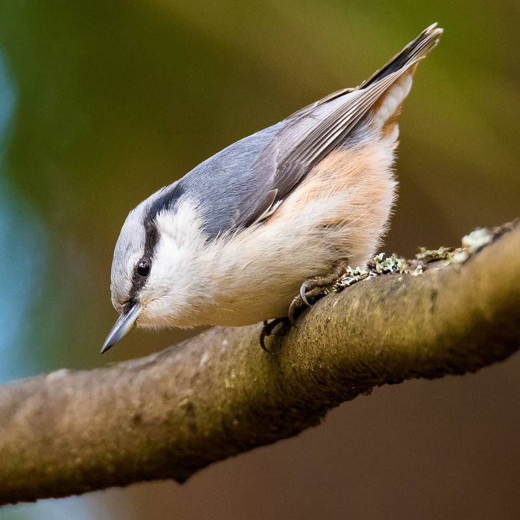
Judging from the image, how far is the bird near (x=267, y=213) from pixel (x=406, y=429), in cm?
9.7
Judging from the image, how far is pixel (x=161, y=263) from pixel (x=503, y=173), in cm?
9.4
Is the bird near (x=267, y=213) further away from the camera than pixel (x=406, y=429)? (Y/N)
N
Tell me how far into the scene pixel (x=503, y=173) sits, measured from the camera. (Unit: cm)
20.8
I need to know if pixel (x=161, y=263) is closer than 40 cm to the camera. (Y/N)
Y
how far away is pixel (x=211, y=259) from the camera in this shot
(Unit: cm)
22.1
